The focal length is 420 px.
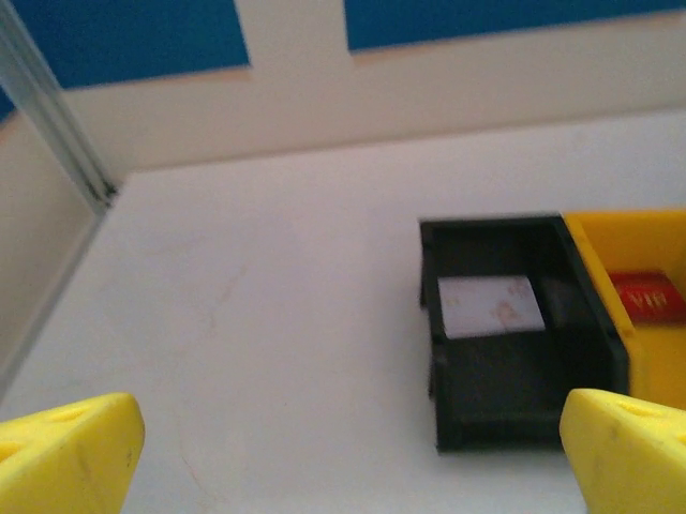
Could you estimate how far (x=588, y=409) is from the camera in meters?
0.084

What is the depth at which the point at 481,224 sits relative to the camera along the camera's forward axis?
0.363 metres

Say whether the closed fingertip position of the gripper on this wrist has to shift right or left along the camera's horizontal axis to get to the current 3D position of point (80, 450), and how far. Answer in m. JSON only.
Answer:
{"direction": "left", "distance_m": 0.049}

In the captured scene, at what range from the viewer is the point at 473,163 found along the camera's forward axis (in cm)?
55.2

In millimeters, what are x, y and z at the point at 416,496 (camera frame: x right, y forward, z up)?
(50, 288, -165)

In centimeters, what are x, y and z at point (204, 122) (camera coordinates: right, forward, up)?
(-19.5, 58.8, 18.7)

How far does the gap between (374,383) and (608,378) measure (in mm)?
168

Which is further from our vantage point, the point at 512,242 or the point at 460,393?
the point at 512,242

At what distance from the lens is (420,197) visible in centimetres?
51.4

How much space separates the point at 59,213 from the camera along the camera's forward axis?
1.863ft

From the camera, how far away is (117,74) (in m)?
0.534

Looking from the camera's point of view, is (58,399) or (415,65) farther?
(415,65)

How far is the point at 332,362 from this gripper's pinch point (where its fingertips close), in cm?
28.2

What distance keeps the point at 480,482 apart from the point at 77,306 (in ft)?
1.394

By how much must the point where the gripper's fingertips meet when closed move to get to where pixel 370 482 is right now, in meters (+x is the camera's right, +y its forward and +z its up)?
(0.017, 0.204, -0.126)

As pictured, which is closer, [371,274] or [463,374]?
[463,374]

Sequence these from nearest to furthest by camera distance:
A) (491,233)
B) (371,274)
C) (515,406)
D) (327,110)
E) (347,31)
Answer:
(515,406) → (491,233) → (371,274) → (347,31) → (327,110)

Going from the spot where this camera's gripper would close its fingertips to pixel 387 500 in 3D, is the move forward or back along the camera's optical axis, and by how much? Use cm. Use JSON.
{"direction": "forward", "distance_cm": 19.4}

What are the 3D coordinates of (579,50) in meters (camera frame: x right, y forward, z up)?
(0.304, 0.537, 0.265)

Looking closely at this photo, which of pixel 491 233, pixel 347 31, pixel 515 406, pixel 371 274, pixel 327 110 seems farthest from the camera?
pixel 327 110

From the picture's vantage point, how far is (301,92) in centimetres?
56.4

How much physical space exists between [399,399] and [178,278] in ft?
0.897

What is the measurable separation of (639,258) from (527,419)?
0.653ft

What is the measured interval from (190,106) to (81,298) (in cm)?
28.5

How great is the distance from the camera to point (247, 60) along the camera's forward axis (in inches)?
20.88

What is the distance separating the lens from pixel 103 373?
38.6 centimetres

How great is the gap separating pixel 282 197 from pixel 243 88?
15.6cm
